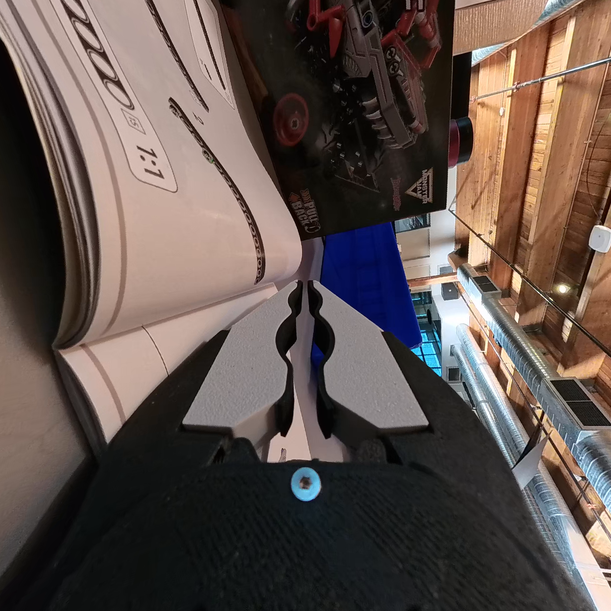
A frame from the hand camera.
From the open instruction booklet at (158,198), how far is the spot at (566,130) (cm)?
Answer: 491.4 cm
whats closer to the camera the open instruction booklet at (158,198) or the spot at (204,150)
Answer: The open instruction booklet at (158,198)
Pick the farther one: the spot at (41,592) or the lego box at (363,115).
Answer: The lego box at (363,115)
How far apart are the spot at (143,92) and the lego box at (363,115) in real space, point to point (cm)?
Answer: 16.9 cm
